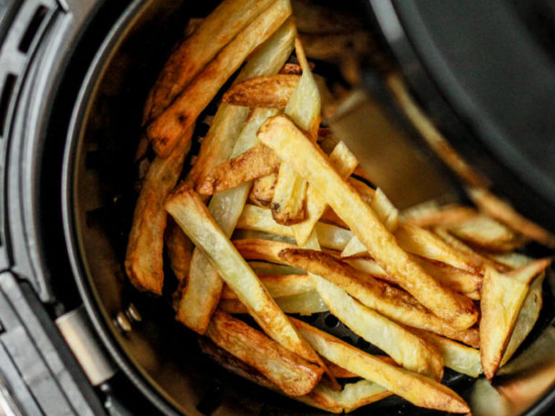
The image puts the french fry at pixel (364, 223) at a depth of 13.4 inches.
